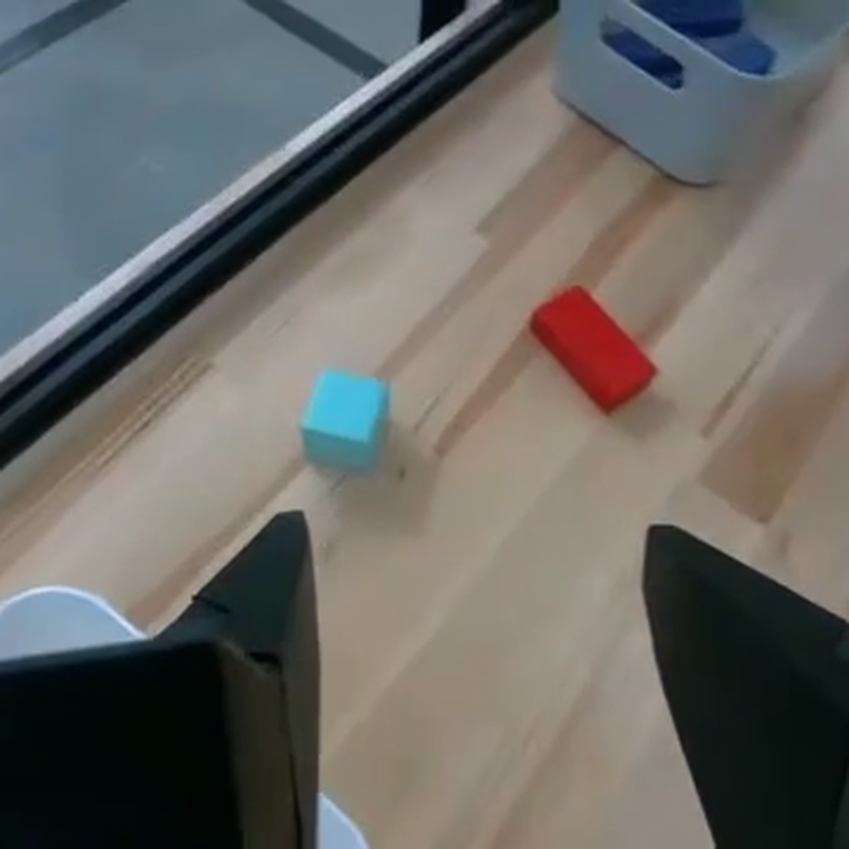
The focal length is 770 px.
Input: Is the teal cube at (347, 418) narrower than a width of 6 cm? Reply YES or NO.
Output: YES
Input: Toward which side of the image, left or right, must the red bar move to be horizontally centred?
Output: left
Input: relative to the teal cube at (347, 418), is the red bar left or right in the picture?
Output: right
